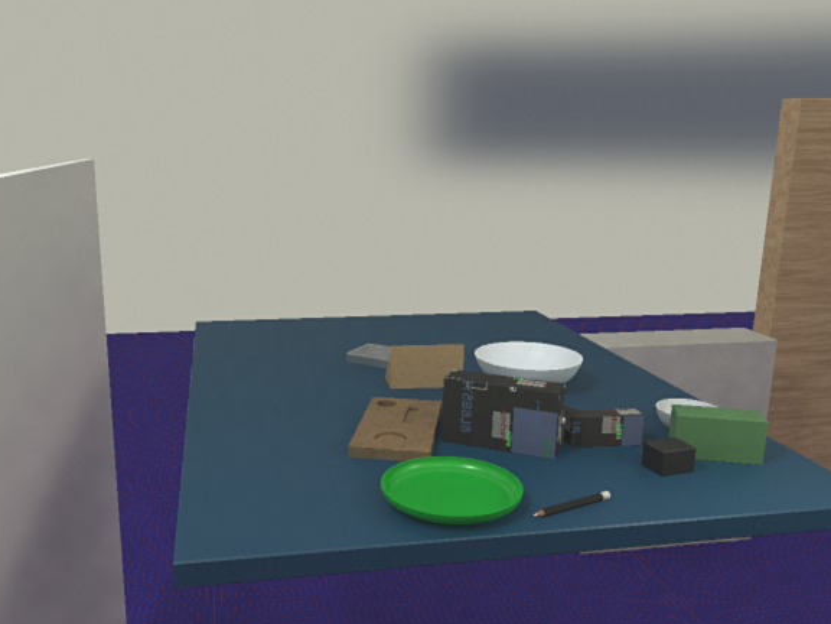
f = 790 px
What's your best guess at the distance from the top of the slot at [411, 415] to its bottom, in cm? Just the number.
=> 0.5
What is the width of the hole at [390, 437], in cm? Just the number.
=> 4.4
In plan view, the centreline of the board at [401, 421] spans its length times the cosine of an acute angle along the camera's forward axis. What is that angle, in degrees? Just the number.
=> 6
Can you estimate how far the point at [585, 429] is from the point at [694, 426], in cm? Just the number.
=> 14.2
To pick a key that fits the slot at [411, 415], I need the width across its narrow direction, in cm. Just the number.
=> 1.7
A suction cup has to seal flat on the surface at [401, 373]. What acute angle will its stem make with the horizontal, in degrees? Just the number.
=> 0
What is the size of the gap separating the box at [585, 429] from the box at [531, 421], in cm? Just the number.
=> 1.4
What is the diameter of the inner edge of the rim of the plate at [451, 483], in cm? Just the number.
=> 16.2
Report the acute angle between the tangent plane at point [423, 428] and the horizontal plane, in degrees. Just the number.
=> 1
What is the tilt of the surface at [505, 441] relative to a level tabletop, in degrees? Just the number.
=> 90
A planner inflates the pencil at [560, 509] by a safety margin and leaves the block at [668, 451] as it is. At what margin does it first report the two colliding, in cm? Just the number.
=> 10.7
